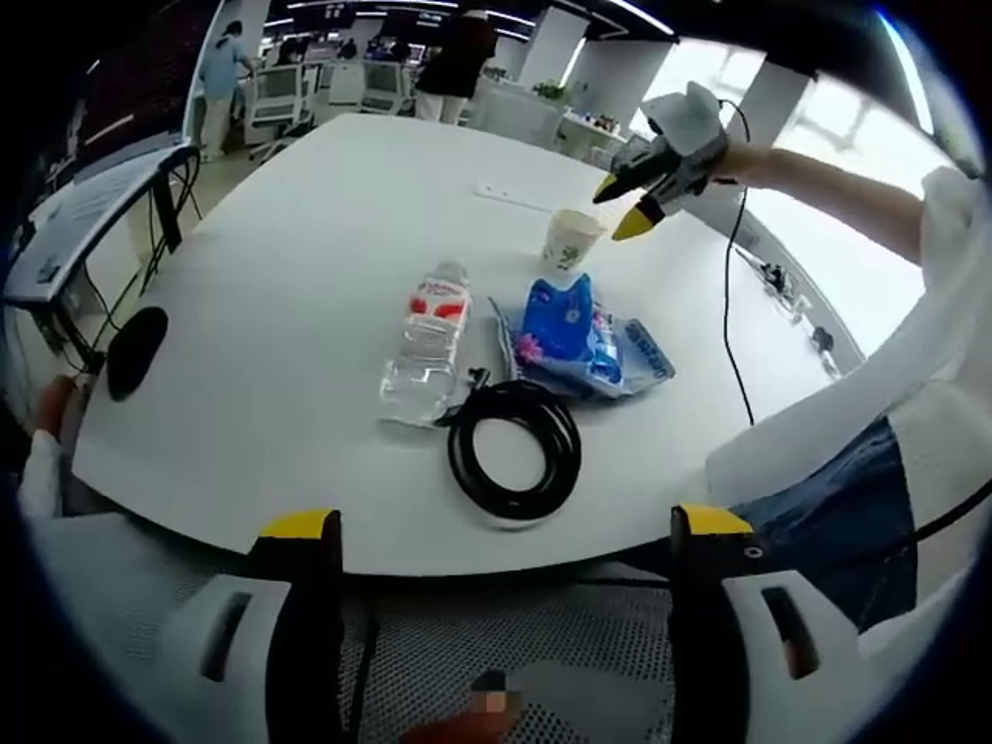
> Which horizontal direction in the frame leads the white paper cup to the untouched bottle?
left
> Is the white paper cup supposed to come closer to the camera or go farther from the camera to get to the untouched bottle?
closer
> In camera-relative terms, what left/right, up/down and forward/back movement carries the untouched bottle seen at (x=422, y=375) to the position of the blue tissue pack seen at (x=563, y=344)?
119 millimetres to the right, 28 millimetres up and 69 millimetres forward
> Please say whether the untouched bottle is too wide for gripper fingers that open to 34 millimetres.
yep
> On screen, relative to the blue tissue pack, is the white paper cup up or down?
up
